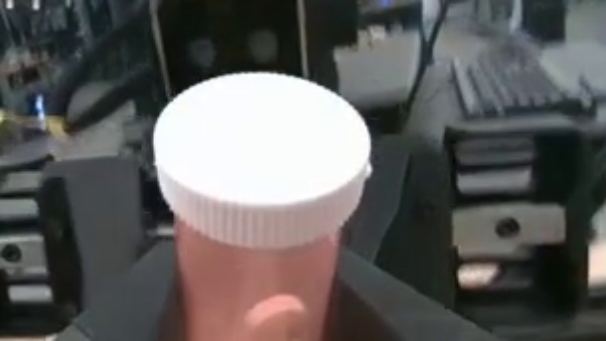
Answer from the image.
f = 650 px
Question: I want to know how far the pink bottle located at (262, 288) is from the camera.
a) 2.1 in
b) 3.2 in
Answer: b) 3.2 in

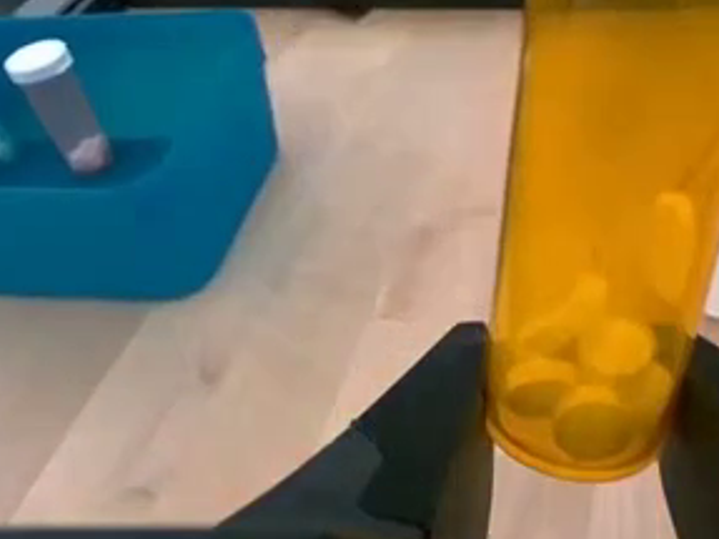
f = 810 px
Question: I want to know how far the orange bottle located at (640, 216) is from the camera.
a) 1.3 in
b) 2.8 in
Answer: b) 2.8 in

